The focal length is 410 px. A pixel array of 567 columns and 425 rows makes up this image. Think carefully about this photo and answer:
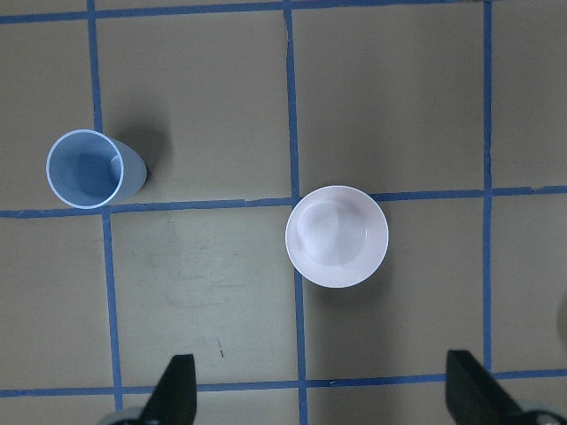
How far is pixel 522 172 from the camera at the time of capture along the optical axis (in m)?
0.503

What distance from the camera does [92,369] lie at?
20.85 inches

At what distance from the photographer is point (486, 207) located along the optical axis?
50.7 centimetres

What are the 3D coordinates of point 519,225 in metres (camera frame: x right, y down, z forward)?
(0.289, 0.017, 0.509)

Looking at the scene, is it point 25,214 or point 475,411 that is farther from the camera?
point 25,214

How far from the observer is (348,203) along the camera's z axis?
504mm

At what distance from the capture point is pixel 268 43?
491 mm

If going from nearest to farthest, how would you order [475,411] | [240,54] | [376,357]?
[475,411] → [240,54] → [376,357]

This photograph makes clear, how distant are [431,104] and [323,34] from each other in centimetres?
15.4

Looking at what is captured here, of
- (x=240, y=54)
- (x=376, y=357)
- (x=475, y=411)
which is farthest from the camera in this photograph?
(x=376, y=357)

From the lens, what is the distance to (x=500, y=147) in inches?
19.70

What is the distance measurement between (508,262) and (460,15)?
1.008ft

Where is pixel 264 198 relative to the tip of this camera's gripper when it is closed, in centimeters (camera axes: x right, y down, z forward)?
(-4.0, -7.5, 34.8)

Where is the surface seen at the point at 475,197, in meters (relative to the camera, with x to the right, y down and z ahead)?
(0.232, -0.018, 0.506)

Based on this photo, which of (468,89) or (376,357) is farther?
(376,357)

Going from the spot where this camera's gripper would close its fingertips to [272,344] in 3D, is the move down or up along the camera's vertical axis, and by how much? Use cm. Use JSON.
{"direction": "down", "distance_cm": 11.2}

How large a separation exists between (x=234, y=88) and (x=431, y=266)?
0.328 metres

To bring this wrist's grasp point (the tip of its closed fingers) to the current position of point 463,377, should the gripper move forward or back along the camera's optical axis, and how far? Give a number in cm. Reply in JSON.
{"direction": "back", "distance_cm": 2.9}

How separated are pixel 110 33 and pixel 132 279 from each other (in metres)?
0.302

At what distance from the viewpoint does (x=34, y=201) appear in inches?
20.13

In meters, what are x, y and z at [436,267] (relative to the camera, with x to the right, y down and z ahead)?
(0.187, 0.071, 0.515)

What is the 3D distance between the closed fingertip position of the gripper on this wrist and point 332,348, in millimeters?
386

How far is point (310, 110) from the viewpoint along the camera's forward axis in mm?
498

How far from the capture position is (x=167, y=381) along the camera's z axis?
12.5cm

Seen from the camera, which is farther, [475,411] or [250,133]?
[250,133]

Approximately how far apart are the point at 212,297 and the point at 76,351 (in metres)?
0.190

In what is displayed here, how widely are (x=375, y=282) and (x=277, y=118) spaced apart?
0.239 metres
